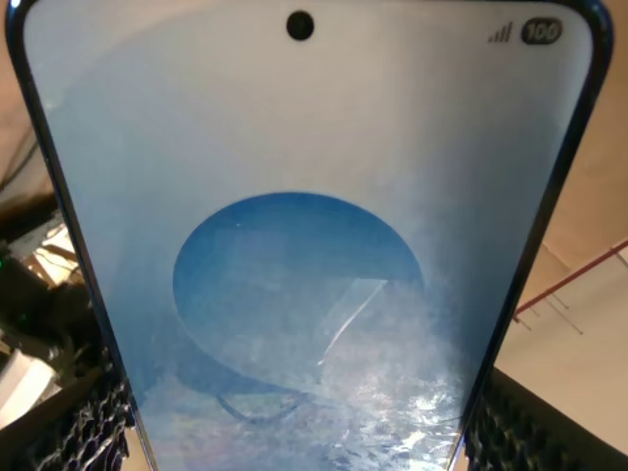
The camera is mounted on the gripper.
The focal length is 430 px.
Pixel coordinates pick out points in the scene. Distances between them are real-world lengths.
What's the straight distance from the spot at pixel column 59, row 175 over to the spot at pixel column 527, row 254? Use a full sentence.

The distance from the spot at pixel column 59, row 175 to the spot at pixel column 527, row 254 is 7.6 centimeters.

How far would I have to move to get from the spot at pixel column 204, row 338 to the spot at pixel column 305, row 332 in a straight line? Use a full sentence.

The distance of the spot at pixel column 204, row 338 from the spot at pixel column 305, row 332 is about 1.9 centimeters.

Say how far the spot at pixel column 387, row 175 is from the spot at pixel column 332, row 310. Use a full sentence.

Measured point to point, the spot at pixel column 387, row 175 and the spot at pixel column 332, row 310 are 2.7 centimeters apart.

Depth estimate for the spot at pixel column 305, row 332, please. Use a full sentence.

The photo places the spot at pixel column 305, row 332 at a depth of 8.0 centimeters.

Need depth of the spot at pixel column 332, row 310 from the camera. Use a full sentence.

By my estimate, the spot at pixel column 332, row 310 is 7.8 centimeters from the camera.

what depth is the spot at pixel column 59, row 175 at
Use a full sentence.

Seen from the camera, the spot at pixel column 59, row 175 lies at a depth of 6.5 centimeters.

